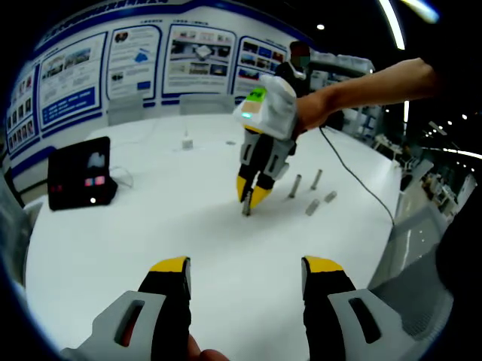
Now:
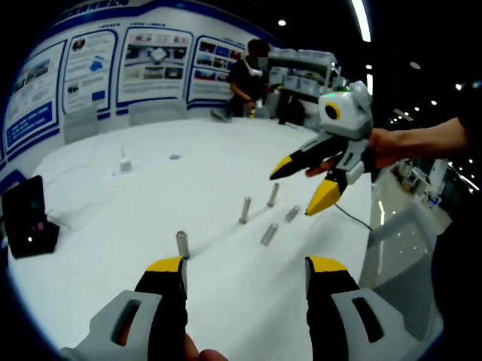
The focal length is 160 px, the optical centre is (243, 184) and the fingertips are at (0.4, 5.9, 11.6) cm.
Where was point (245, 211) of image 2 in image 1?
[295, 188]
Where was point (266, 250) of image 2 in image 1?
[308, 223]
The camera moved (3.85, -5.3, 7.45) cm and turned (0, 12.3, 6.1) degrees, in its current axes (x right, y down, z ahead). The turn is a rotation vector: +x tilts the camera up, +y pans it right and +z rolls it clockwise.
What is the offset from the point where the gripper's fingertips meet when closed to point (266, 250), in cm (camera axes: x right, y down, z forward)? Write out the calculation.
Same point in image 1: (308, 223)
Lens distortion: too large to triangulate
Depth ≈ 25.7 cm
Right of the camera ≈ 4.0 cm
Down from the camera ≈ 11.4 cm
Offset = (right, down, depth) - fingertips = (4.0, 11.4, 25.7) - (0.4, 5.9, 11.6) = (3.6, 5.5, 14.1) cm
If I closed now, would that point be between the fingertips? no
